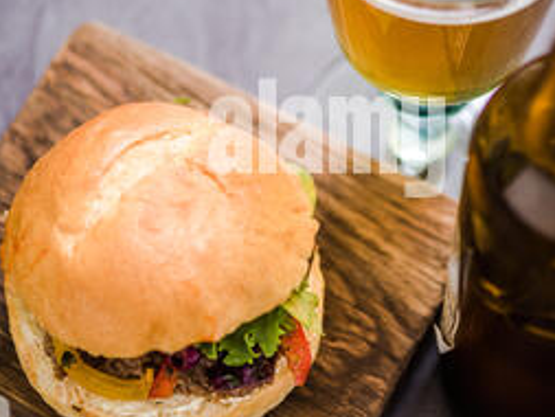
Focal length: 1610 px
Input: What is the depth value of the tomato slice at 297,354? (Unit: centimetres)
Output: 52 cm
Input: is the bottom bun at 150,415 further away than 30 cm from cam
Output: yes
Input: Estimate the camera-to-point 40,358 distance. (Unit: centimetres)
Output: 52 cm
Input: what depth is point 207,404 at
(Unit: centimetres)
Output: 51 cm
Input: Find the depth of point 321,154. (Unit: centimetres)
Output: 59 cm
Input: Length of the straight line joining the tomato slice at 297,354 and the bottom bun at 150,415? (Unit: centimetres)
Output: 5 cm
